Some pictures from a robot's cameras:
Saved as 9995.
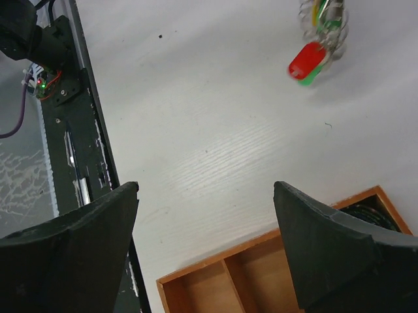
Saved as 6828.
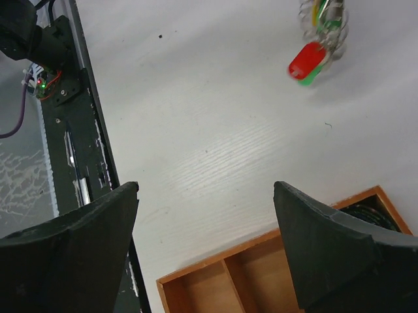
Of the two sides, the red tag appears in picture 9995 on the right.
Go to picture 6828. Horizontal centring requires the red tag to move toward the left.
